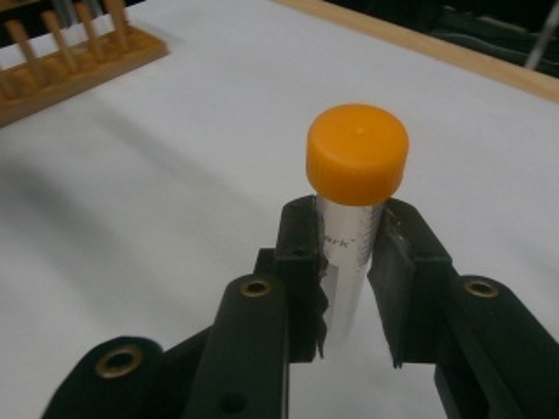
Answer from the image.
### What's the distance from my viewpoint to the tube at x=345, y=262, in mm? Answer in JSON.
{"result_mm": 85}

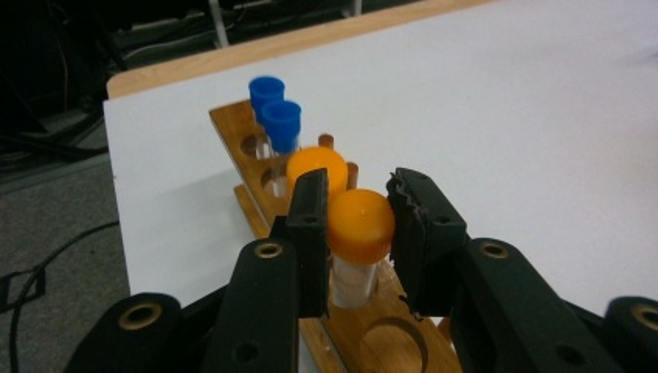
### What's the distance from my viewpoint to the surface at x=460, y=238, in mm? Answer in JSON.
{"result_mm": 74}

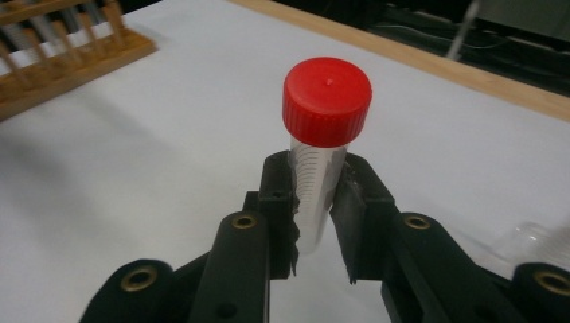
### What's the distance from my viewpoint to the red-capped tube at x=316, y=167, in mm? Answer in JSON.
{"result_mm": 74}

